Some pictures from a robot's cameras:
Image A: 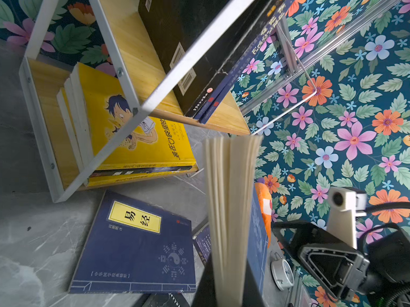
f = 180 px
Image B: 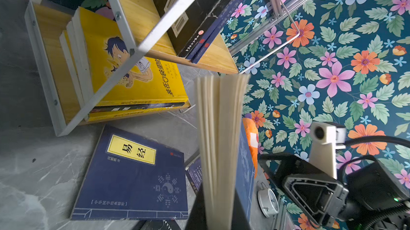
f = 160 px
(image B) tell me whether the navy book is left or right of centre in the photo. left
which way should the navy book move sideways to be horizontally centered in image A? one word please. right
